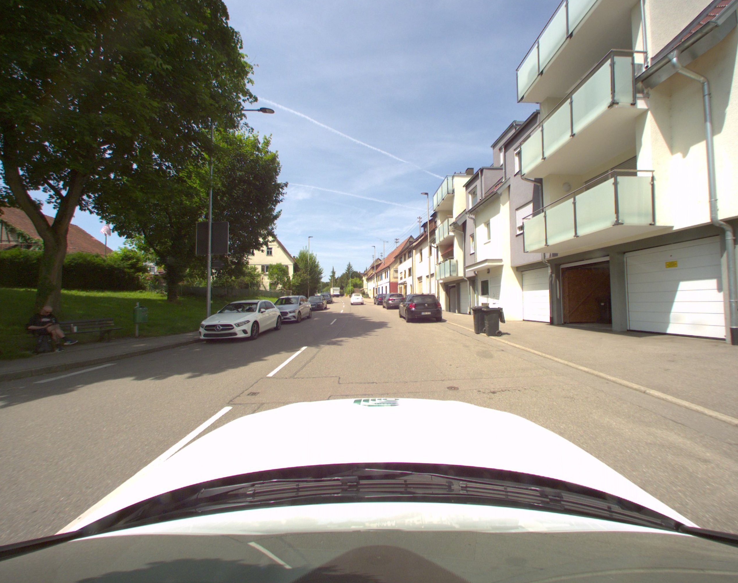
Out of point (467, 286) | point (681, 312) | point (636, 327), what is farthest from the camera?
point (467, 286)

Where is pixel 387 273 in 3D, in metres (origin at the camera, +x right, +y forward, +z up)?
(3.08, 45.61, 2.83)

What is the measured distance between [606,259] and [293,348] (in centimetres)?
1005

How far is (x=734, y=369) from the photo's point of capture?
19.5 feet

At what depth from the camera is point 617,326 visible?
321 inches

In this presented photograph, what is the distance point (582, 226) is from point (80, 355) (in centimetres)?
1345

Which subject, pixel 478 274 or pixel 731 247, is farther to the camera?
pixel 478 274

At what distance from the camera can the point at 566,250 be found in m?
9.64

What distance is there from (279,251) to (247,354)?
3503 centimetres

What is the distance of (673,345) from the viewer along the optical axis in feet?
19.4

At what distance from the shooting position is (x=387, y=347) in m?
7.80

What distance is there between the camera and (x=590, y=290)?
10.8 meters

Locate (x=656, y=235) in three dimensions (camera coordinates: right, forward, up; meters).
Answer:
(7.31, 7.03, 1.39)

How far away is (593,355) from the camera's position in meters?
5.88

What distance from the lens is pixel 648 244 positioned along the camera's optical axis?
7303 millimetres

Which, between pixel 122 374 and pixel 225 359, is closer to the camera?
pixel 122 374

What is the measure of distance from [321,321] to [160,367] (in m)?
9.68

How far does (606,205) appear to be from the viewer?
664 centimetres

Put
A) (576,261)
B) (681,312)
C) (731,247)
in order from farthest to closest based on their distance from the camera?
(576,261)
(681,312)
(731,247)

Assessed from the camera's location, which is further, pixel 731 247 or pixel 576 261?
pixel 576 261

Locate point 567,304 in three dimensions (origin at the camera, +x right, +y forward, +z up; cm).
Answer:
(767, 1076, -50)

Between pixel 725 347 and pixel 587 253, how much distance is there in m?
4.42

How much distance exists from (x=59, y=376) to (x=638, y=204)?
13328 mm
